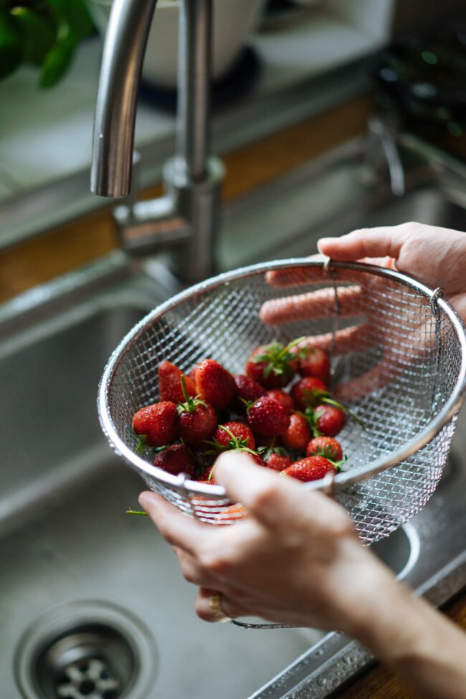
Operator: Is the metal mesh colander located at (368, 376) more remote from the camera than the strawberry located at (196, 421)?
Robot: yes
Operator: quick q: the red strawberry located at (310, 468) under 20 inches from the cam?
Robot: no
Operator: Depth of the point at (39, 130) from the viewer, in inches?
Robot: roughly 44.6 inches
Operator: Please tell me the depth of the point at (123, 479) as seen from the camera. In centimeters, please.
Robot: roughly 97.5 centimeters
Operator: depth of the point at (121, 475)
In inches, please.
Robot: roughly 38.5 inches
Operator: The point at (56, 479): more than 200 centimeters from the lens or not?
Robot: no
